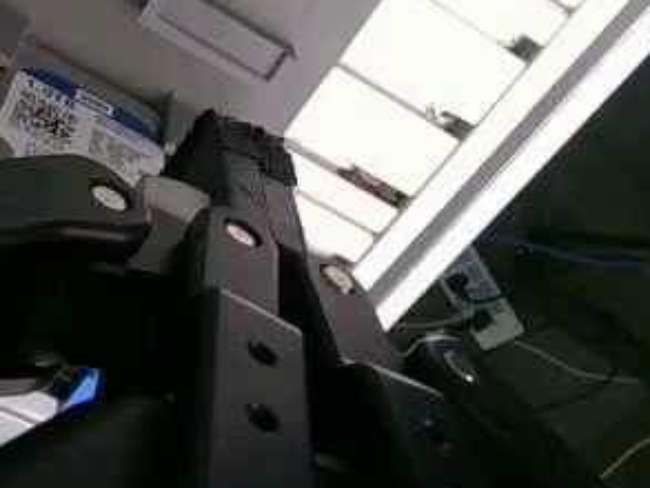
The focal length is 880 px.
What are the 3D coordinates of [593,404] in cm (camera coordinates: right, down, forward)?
(45.4, 27.6, 161.8)

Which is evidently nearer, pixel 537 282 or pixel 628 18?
pixel 628 18

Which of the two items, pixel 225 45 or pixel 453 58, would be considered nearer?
pixel 225 45

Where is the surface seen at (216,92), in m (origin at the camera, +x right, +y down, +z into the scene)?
(-0.042, -0.058, 0.336)

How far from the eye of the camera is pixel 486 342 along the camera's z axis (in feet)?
4.898

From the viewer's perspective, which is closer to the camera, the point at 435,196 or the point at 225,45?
the point at 225,45

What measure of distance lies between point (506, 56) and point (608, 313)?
3.920ft

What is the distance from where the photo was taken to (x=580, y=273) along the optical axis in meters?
1.428

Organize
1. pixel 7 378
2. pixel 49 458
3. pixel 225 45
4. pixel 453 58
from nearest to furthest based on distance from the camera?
pixel 49 458 < pixel 7 378 < pixel 225 45 < pixel 453 58

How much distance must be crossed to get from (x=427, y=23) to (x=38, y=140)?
157 mm

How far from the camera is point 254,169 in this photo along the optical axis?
0.152m

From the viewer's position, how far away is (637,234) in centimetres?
139.0

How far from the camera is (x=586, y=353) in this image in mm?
1548

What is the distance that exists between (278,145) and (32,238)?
84 mm

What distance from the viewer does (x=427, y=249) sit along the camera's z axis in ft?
1.321

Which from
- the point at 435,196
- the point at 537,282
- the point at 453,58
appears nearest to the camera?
the point at 453,58

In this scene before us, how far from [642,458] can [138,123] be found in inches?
61.80

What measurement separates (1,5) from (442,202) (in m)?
0.198

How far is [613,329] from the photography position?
1.495 meters

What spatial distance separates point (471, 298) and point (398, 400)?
4.418 ft

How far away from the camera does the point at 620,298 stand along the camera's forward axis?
4.786ft

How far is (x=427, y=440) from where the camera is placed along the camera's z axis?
96mm

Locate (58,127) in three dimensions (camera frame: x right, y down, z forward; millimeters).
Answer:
(-86, -38, 277)
